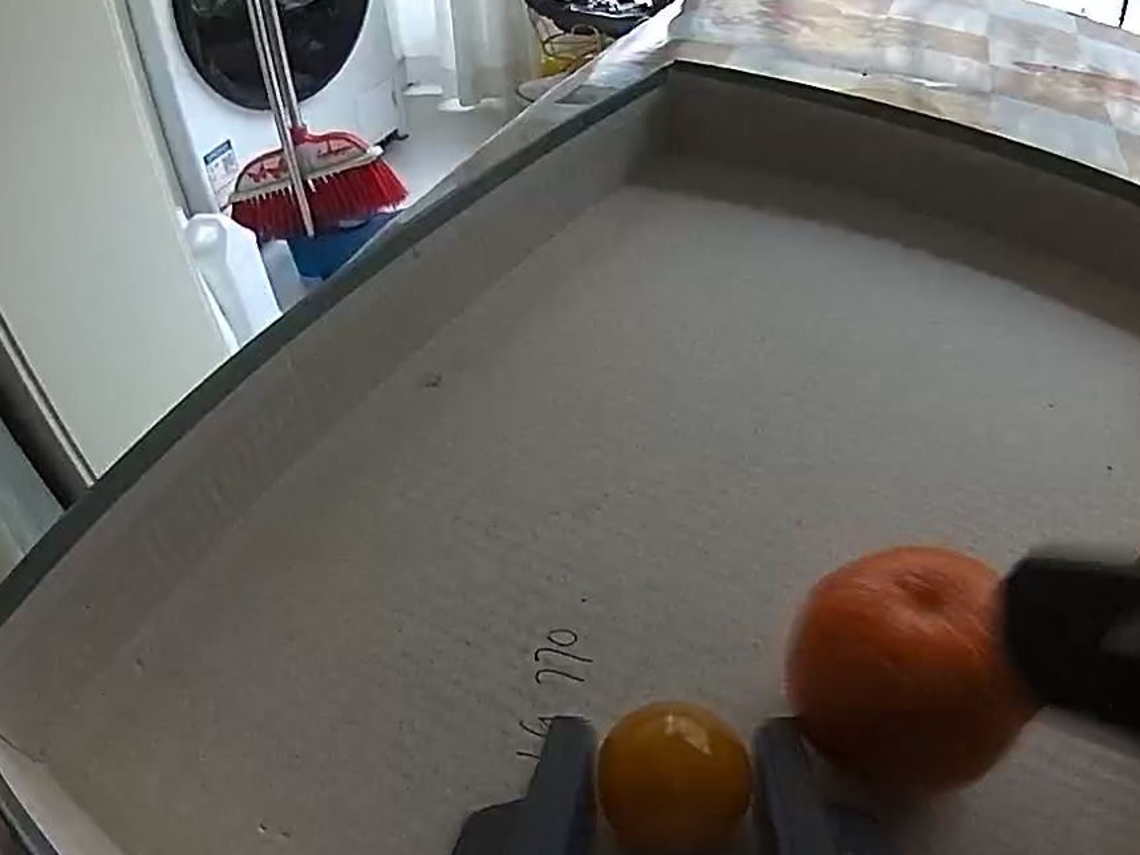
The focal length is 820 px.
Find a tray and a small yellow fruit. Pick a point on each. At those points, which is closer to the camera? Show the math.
Tray: at (934, 371), depth ≈ 19.8 cm
Small yellow fruit: at (672, 776), depth ≈ 10.7 cm
Comparison: 10.7 < 19.8
Closer to the camera: small yellow fruit
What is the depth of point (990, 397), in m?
0.19
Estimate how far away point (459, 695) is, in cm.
13.9
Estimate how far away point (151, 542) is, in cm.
13.8
